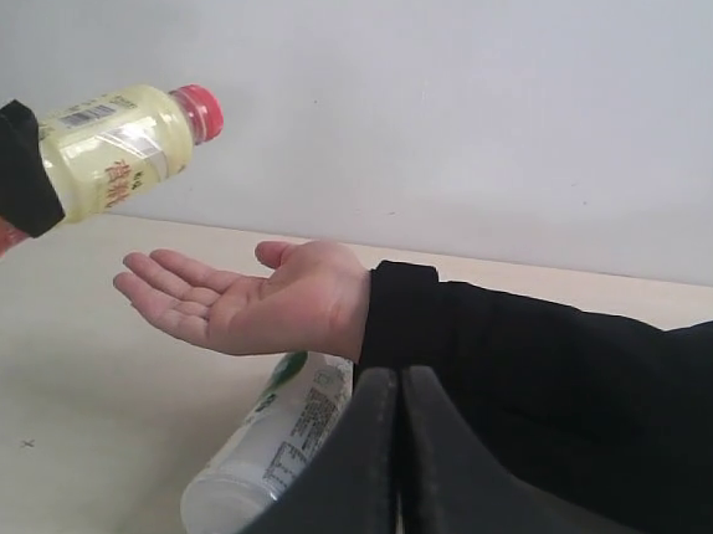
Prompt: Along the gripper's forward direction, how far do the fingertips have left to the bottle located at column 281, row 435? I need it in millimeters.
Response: About 175 millimeters along the axis.

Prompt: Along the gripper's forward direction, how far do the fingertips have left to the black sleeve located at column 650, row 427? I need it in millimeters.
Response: About 138 millimeters along the axis.

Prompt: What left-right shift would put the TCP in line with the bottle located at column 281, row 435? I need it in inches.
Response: For the bottle located at column 281, row 435: 2.3 inches left.

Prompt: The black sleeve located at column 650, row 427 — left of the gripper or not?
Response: No

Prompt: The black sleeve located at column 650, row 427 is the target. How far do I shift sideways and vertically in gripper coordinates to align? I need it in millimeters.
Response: Go 121 millimeters right and 109 millimeters down.

